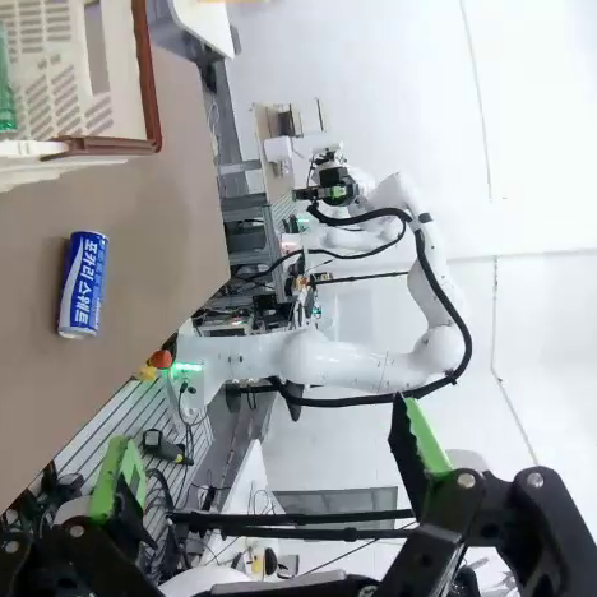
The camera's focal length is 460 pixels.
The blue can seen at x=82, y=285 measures fifty-three millimetres across.
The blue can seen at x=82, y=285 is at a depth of five hundred fifty-three millimetres.
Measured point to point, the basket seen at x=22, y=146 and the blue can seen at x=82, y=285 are three hundred twenty-eight millimetres apart.
